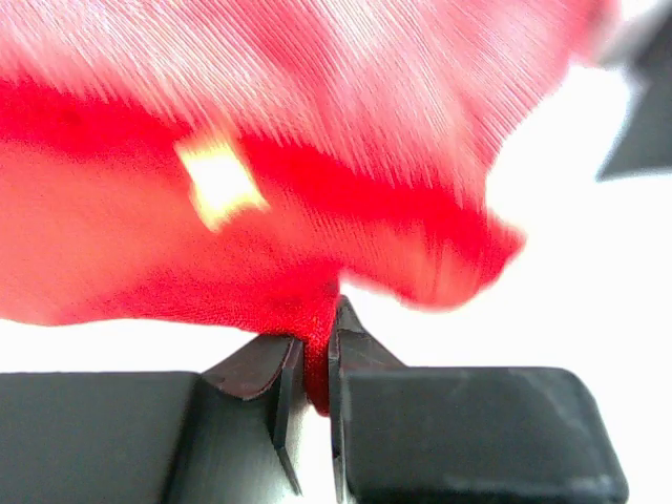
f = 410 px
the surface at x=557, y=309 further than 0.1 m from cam yes
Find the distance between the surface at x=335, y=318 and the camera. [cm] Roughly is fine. Close to 12 cm.
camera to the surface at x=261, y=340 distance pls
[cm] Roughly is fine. 10 cm, roughly.
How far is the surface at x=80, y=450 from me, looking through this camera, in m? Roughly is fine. It's 0.03 m away.
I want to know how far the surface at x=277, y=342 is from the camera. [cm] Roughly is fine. Somewhere near 10 cm.
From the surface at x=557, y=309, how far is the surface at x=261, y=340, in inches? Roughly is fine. Around 10 in, point to point.
